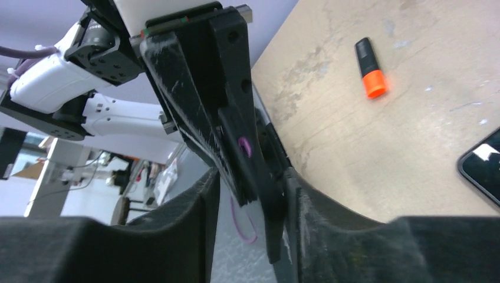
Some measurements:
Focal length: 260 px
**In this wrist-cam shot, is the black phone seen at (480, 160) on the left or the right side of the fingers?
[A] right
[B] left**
[A] right

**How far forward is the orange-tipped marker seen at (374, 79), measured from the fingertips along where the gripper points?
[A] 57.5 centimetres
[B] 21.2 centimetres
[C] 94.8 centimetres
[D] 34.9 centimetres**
[B] 21.2 centimetres

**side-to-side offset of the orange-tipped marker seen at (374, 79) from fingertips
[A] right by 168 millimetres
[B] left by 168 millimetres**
[A] right by 168 millimetres

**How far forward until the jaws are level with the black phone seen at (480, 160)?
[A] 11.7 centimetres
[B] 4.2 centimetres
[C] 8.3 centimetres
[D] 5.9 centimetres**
[D] 5.9 centimetres

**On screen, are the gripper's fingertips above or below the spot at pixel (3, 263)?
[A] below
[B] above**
[B] above

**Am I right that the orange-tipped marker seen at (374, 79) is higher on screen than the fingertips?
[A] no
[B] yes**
[B] yes

